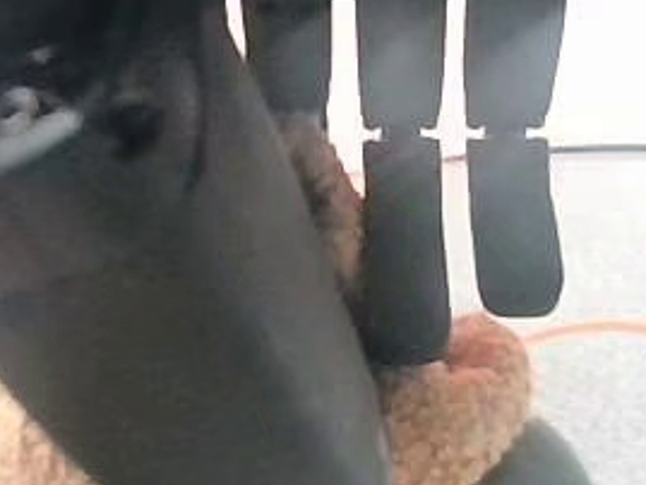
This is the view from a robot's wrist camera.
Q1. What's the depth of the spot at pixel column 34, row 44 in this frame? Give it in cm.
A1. 5.1 centimetres

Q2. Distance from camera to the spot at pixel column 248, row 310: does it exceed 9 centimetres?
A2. no

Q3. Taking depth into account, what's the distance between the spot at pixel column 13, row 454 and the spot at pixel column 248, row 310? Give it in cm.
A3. 6.7 centimetres

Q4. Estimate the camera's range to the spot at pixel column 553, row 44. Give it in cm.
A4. 10.3 centimetres

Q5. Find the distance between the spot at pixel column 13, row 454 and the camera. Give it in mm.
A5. 110 millimetres

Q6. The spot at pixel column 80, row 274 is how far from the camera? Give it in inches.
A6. 2.2 inches

